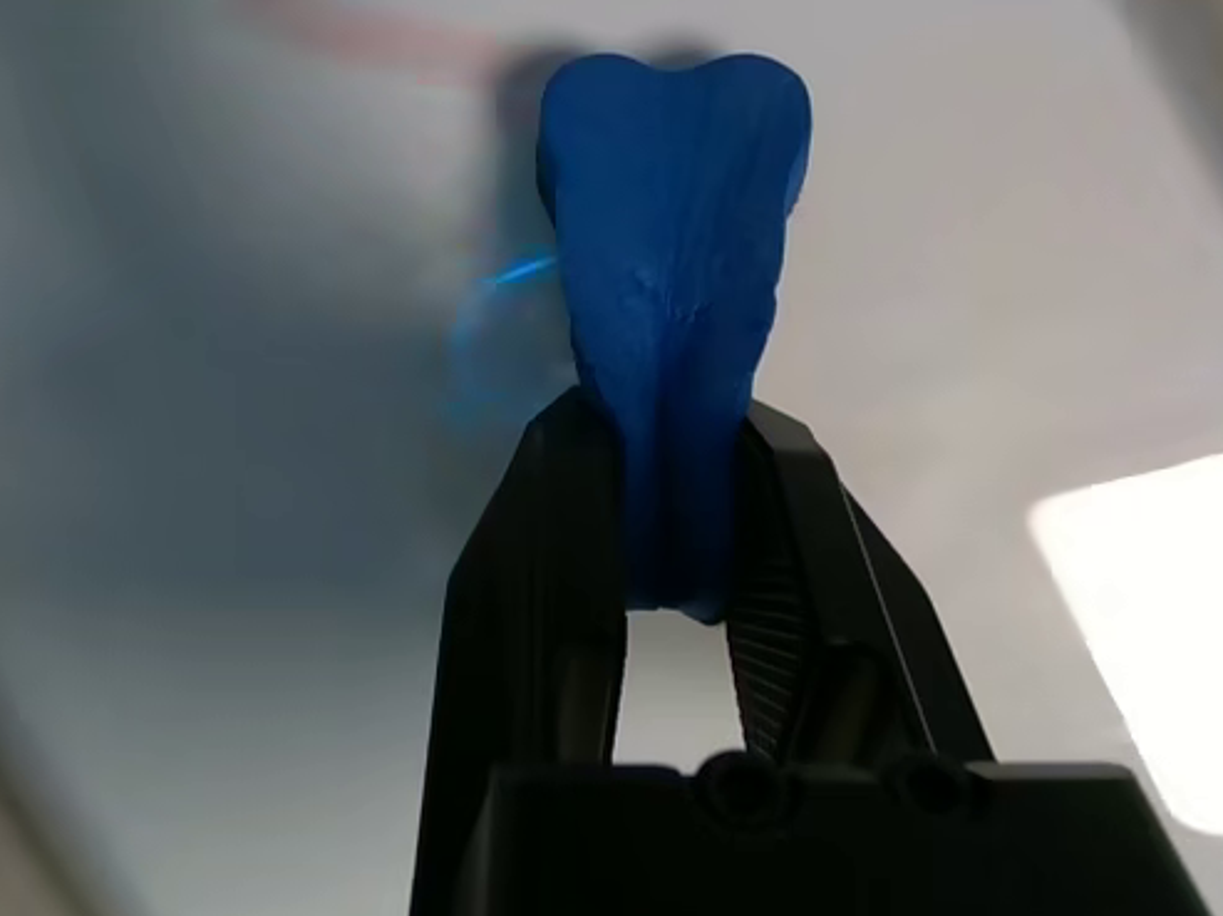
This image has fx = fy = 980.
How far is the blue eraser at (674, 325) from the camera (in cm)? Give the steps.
Actual size ≈ 7.1 cm
Opposite edges: (674, 68), (674, 606)
Size in the image = 606 − 68 = 538 px
Depth = focal length × actual size ÷ size in the image = 980 × 7.1 ÷ 538 = 12.9 cm
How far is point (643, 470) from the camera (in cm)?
11.5
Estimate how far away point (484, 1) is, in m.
0.151
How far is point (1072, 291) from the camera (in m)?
0.167
